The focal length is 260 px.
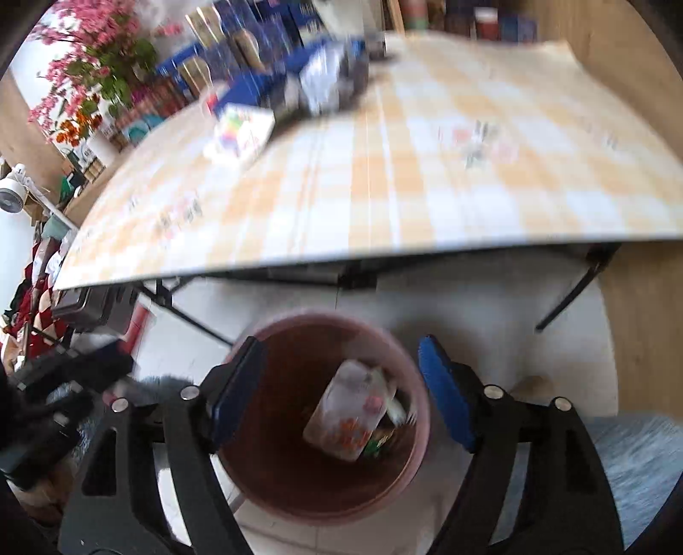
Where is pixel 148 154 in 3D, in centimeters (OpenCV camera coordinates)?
(-41.2, -25.4, 40.6)

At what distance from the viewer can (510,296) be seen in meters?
0.575

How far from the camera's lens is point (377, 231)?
5.91 inches

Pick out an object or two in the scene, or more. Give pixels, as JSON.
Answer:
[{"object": "clear plastic package", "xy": [350, 405]}]

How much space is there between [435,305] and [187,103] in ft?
3.518

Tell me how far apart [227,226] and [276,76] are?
17.8cm

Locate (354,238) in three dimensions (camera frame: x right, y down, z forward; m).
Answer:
(0.007, -0.020, 0.152)

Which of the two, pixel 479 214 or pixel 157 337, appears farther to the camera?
pixel 157 337

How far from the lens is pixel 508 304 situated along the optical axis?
1.861 feet

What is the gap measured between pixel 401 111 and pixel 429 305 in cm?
49.9

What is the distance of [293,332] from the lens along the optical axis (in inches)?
13.04

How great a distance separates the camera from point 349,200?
0.552ft

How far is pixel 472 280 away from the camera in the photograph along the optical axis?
0.626 meters

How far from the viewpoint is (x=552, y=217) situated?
0.408 ft

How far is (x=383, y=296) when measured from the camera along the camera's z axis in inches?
26.34

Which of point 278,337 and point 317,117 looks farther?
point 278,337

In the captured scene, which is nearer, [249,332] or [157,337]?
[249,332]

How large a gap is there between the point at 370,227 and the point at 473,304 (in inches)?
21.66
